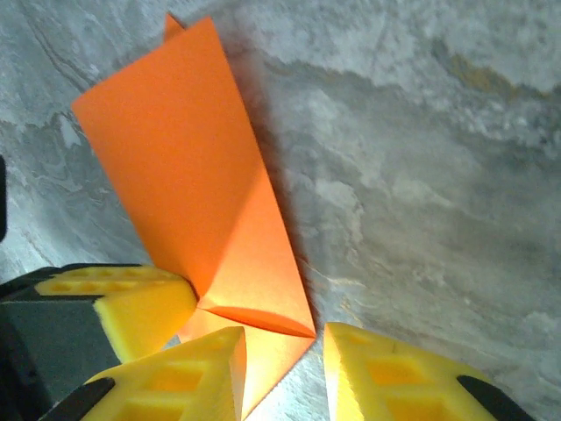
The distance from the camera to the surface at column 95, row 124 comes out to 14.3 cm.
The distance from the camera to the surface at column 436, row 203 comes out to 7.4 cm.
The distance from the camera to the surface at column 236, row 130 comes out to 10.0 cm.
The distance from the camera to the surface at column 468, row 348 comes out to 8.1 cm.
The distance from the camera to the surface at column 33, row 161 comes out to 24.1 cm.
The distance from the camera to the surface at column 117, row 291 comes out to 13.9 cm.
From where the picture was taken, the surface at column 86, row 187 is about 19.6 cm away.
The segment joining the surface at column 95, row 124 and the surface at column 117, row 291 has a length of 7.0 cm.
